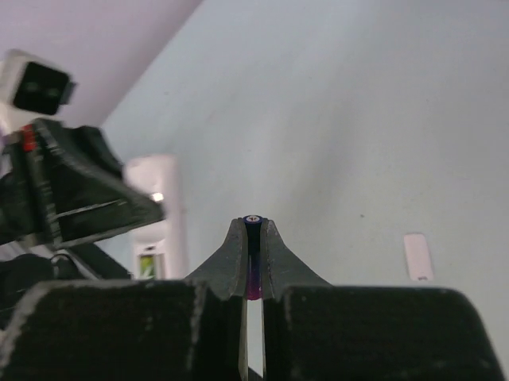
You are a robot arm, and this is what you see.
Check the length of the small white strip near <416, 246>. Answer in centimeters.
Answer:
5.9
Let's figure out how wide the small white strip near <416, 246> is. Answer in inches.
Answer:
1.1
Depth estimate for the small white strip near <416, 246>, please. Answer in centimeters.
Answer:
39.6
